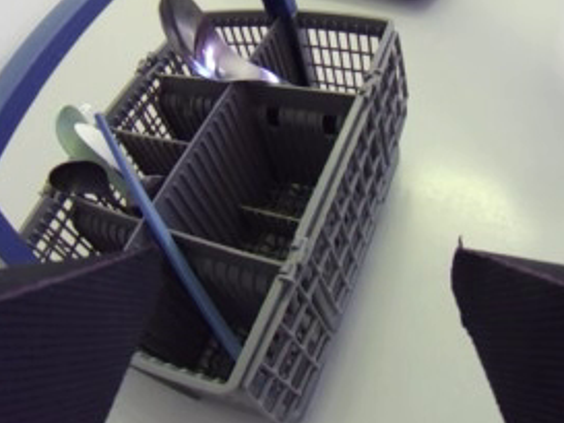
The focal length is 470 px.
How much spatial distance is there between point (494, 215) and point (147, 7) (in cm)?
52.6

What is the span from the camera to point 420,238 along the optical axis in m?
0.302

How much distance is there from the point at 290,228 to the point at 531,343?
20.8 centimetres

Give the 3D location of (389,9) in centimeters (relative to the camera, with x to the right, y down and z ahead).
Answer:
(11.3, -21.1, 45.1)

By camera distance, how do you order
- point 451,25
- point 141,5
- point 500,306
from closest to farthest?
point 500,306
point 451,25
point 141,5

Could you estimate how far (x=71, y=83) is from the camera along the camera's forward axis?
0.522 m

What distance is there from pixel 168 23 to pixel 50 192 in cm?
11.5

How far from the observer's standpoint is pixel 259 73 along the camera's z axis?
0.256 meters

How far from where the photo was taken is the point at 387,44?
0.245m

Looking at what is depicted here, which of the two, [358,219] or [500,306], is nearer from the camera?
[500,306]

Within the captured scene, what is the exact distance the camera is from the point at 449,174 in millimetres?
322

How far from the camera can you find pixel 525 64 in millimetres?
361

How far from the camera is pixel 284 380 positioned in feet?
0.634

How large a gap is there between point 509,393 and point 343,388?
19.2cm

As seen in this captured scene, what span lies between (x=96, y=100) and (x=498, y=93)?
0.413 m

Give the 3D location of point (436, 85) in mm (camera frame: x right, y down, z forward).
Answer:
(132, -105, 373)

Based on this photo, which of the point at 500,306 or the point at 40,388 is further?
the point at 500,306

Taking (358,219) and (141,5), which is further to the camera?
(141,5)

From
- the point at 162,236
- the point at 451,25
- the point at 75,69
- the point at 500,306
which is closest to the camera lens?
the point at 500,306

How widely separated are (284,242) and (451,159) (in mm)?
140

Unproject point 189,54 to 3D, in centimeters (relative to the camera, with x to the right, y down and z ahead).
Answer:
(-4.7, -7.7, 22.0)

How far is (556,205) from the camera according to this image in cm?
28.4

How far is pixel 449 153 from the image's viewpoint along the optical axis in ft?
1.090
